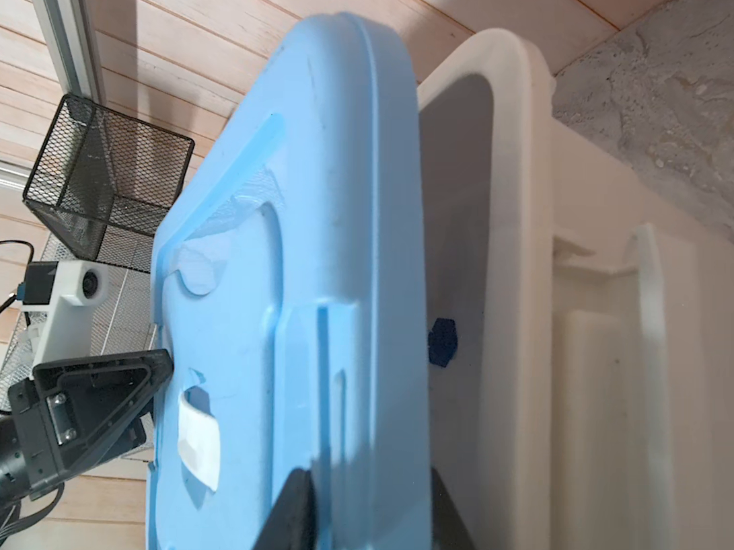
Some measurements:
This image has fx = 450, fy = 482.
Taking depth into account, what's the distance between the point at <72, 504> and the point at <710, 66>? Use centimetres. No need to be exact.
101 cm.

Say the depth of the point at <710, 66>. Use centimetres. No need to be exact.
24 cm.

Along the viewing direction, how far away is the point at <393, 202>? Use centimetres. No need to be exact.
8 cm.

